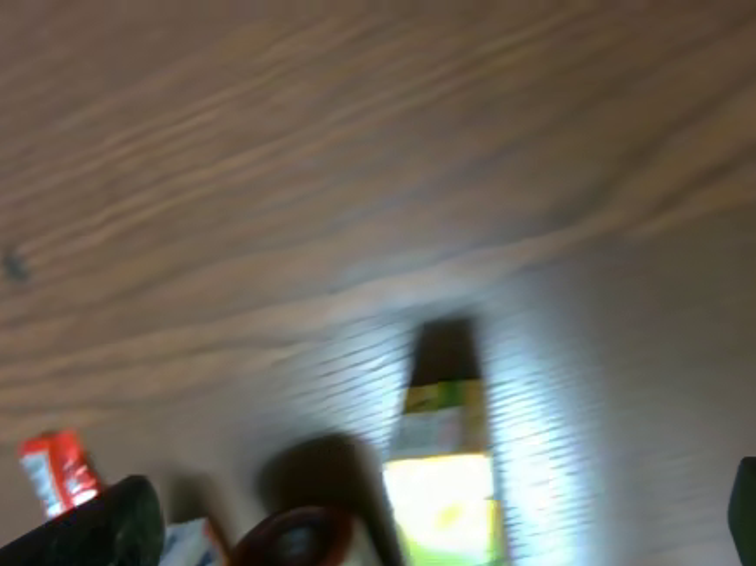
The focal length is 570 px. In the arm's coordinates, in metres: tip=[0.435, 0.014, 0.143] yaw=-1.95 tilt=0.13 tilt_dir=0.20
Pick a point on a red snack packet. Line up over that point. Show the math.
Red snack packet: pixel (53, 454)
Where the gripper would land: (460, 280)
Offset right in the image ≈ -0.207 m
Offset up in the image ≈ -0.099 m
Image right, in the arm's axes = (cos(yaw), sin(yaw)) = (cos(-1.95), sin(-1.95)) = (-0.370, -0.929)
Image up, in the arm's axes = (-sin(yaw), cos(yaw)) = (0.929, -0.370)
Move = offset right * image right + offset up * image up = -0.207 * (-0.370, -0.929) + (-0.099) * (0.929, -0.370) = (-0.015, 0.229) m
Target = tip + move = (0.435, 0.014) + (-0.015, 0.229) = (0.420, 0.243) m
Length of the move = sqrt((-0.015)^2 + 0.229^2) = 0.229 m
Lined up to begin with (within 0.02 m)? 0.229 >= 0.02, so no
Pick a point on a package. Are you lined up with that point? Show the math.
Package: pixel (447, 513)
Where the gripper would land: (460, 280)
Offset right in the image ≈ -0.001 m
Offset up in the image ≈ -0.078 m
Image right, in the arm's axes = (cos(yaw), sin(yaw)) = (cos(-1.95), sin(-1.95)) = (-0.370, -0.929)
Image up, in the arm's axes = (-sin(yaw), cos(yaw)) = (0.929, -0.370)
Move = offset right * image right + offset up * image up = -0.001 * (-0.370, -0.929) + (-0.078) * (0.929, -0.370) = (-0.072, 0.030) m
Target = tip + move = (0.435, 0.014) + (-0.072, 0.030) = (0.363, 0.044) m
Length of the move = sqrt((-0.072)^2 + 0.030^2) = 0.078 m
Lined up (within 0.02 m)? 0.078 >= 0.02, so no
